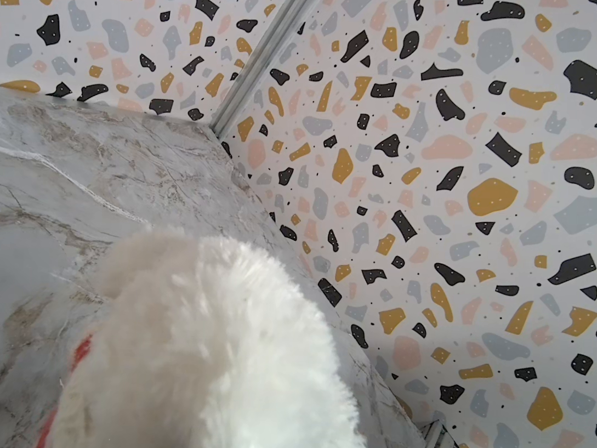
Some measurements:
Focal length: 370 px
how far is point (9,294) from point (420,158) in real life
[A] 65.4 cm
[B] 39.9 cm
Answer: [A] 65.4 cm
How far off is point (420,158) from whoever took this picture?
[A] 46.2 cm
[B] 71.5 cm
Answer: [B] 71.5 cm
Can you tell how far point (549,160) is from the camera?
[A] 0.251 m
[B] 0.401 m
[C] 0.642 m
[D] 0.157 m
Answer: [C] 0.642 m
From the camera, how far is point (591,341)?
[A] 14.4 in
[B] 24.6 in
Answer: [B] 24.6 in
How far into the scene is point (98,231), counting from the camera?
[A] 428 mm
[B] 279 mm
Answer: [A] 428 mm
